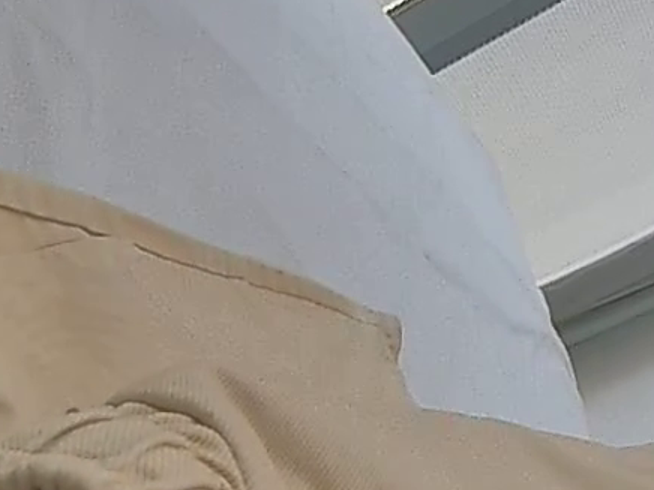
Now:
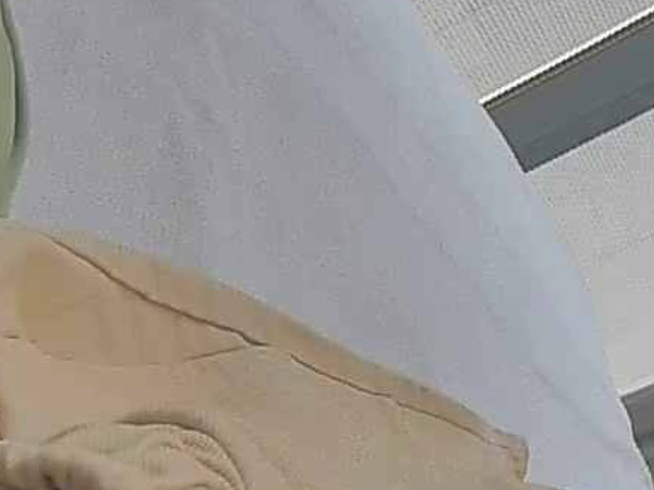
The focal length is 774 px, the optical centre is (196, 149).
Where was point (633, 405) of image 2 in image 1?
[553, 293]
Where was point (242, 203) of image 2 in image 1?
[92, 117]
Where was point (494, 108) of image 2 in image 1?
[402, 12]
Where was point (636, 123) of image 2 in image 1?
[540, 21]
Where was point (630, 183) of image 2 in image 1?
[539, 78]
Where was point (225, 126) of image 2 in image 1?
[77, 52]
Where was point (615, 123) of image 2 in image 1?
[519, 22]
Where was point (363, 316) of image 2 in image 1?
[221, 211]
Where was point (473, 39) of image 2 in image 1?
out of view
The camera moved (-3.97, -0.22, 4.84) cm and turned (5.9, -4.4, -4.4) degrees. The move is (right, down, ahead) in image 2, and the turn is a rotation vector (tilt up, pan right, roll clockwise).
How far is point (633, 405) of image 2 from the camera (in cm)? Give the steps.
Match in image 1: (553, 293)
Lens distortion: too large to triangulate
Estimated depth ≈ 174.7 cm
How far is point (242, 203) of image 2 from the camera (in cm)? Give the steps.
Match in image 1: (92, 117)
Lens distortion: small
Corrected for the turn = (92, 117) rotated by (-5.9, 4.4, 4.4) degrees = (152, 191)
Disparity in x = 152 - 242 = -90 px
Pixels from centre = 152 - 196 = -44 px
Depth = (focal length * move right - pixels from centre * move ahead) / disparity = (774 * (-3.97) - (-44) * 4.84) / (-90) = (-3072.78 - (-212.96)) / (-90) = -2859.82 / (-90) = 31.8 cm
